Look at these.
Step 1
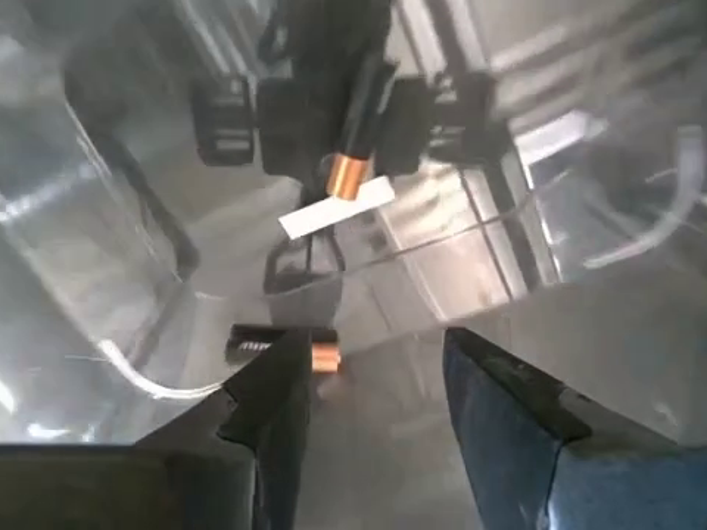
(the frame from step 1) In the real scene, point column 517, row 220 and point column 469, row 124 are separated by 4 cm, point to point.
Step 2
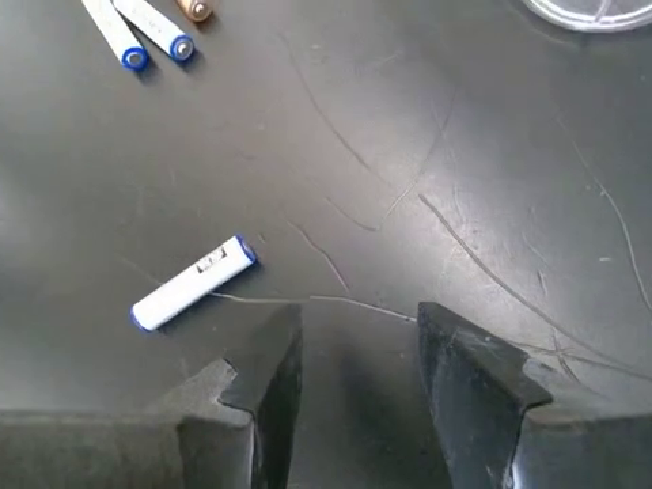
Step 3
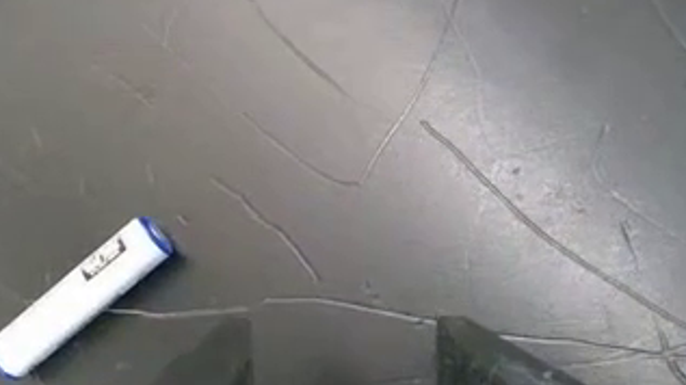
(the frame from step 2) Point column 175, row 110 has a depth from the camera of 17 cm.
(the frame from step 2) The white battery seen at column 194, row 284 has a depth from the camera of 14 cm.
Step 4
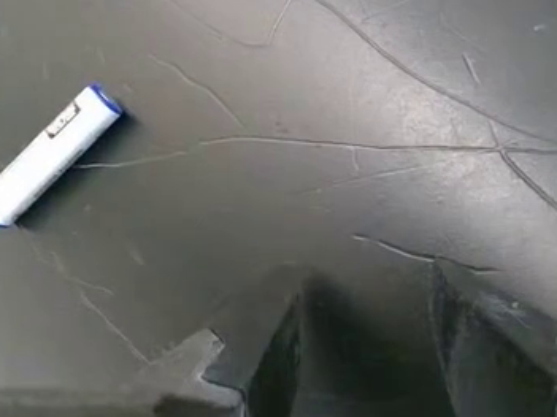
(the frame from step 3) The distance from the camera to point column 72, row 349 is 14 cm.
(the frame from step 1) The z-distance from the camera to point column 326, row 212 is 17 cm.
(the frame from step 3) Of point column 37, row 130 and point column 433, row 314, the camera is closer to point column 433, row 314.
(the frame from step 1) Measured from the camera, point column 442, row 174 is 16 cm away.
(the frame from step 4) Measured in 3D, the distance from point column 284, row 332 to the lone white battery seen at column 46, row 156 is 8 cm.
